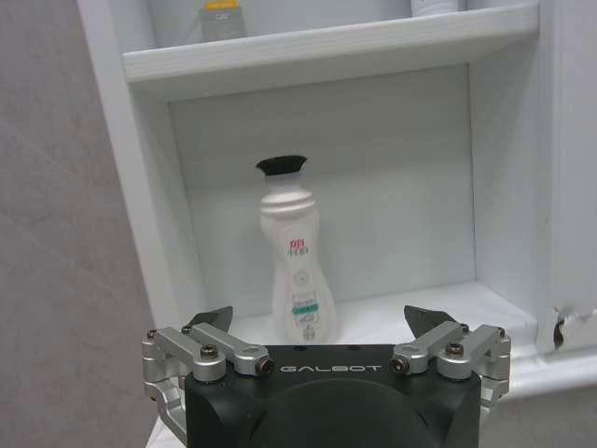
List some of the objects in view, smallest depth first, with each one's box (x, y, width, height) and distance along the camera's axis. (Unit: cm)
white bottle: [257, 156, 80, 188]; 28.0 cm
clear bottle with yellow cap: [200, 0, 46, 42]; 28.6 cm
white shelf cabinet: [79, 0, 518, 398]; 35.4 cm

